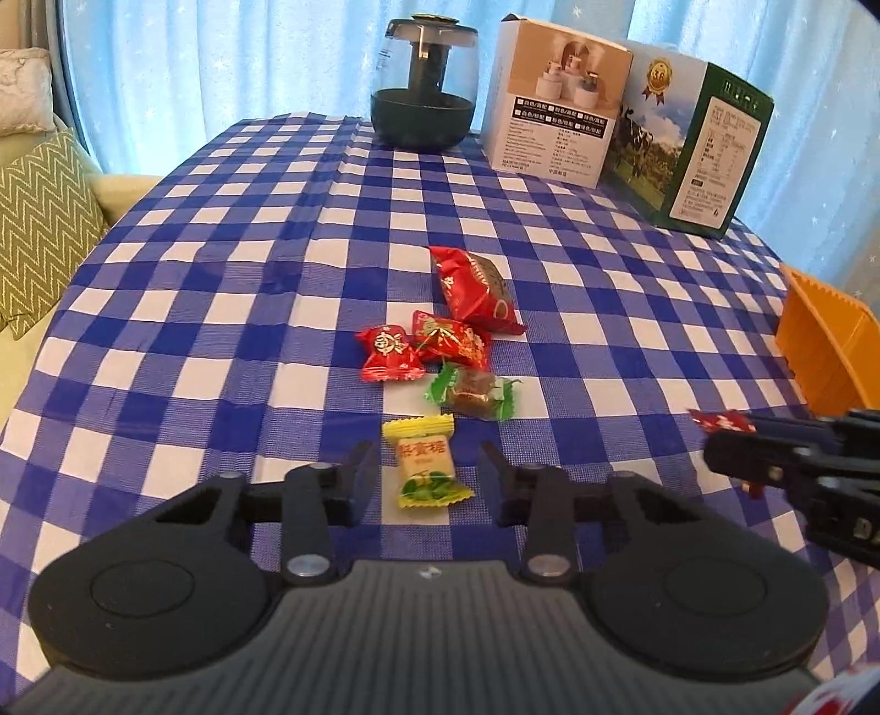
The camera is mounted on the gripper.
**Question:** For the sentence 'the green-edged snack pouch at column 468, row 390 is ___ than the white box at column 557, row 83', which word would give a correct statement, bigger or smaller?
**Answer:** Smaller

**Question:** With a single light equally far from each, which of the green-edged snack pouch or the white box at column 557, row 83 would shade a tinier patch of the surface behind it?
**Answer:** The green-edged snack pouch

